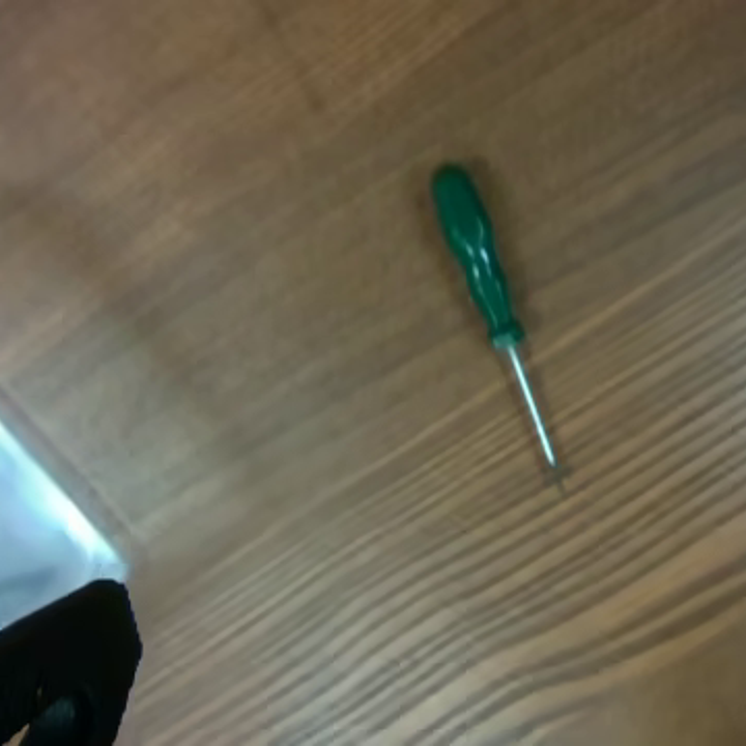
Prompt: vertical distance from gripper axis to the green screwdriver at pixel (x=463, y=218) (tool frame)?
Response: up 1.8 cm

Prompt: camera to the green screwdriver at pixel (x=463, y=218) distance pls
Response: about 25.6 cm

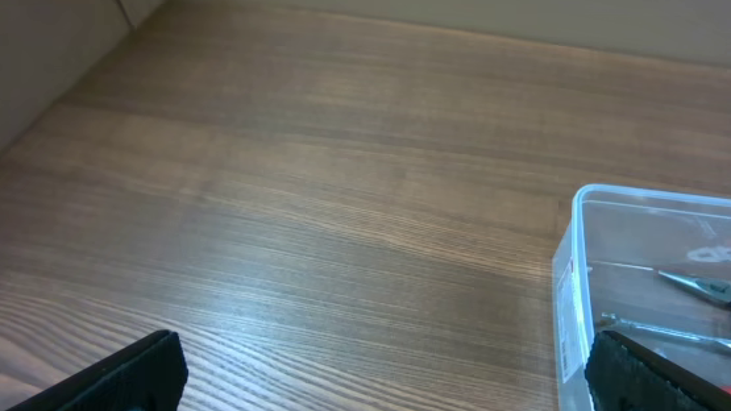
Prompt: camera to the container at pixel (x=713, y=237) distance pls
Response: about 35.6 cm

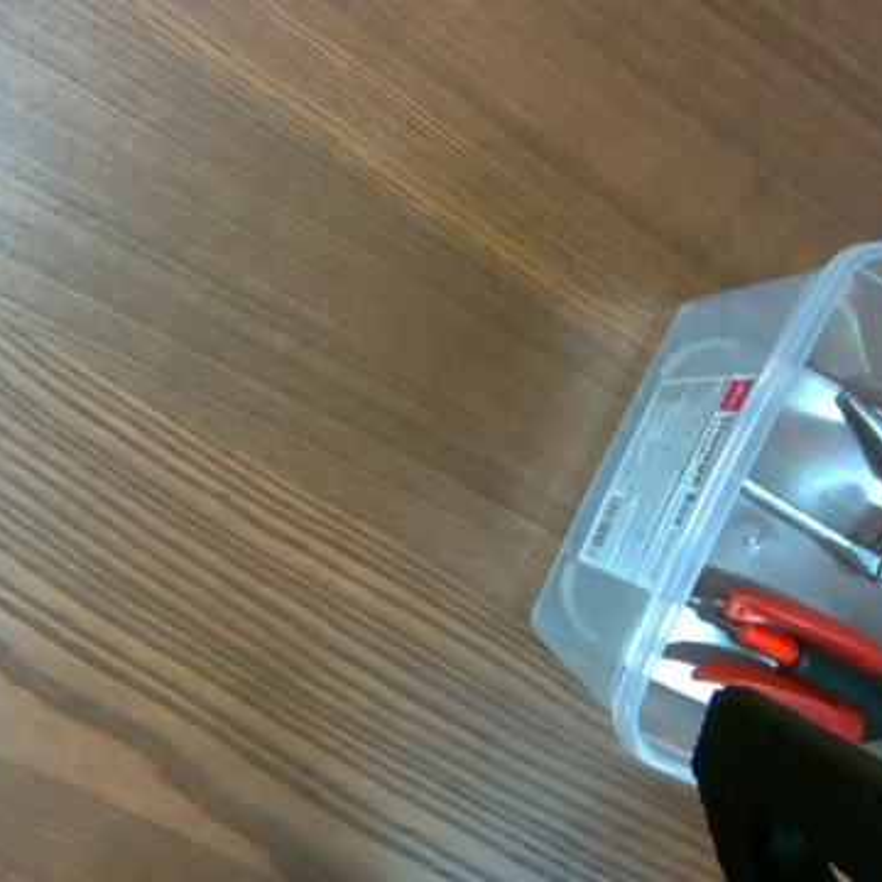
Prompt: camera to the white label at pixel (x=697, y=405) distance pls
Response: about 28.5 cm

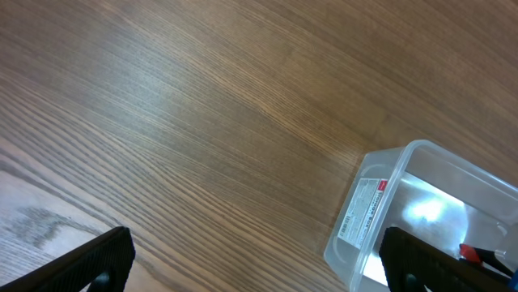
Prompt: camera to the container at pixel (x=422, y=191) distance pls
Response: about 37.7 cm

